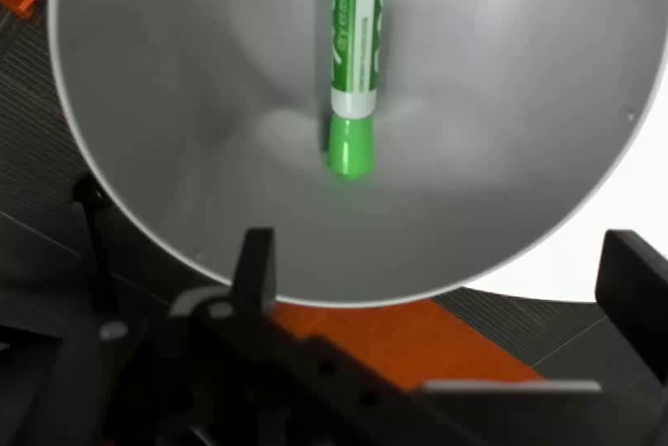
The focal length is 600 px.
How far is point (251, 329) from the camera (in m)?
0.11
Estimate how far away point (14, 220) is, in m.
1.17
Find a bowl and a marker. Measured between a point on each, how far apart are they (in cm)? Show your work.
Bowl: at (162, 92), depth ≈ 20.5 cm
Marker: at (359, 25), depth ≈ 20.4 cm
Offset across the image ≈ 7.1 cm
Depth offset = 20.5 − 20.4 = 0.1 cm
Straight-line distance = √(offset across the image² + depth offset²) = √(7.1² + 0.1²) = 7.1 cm
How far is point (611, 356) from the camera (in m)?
1.40
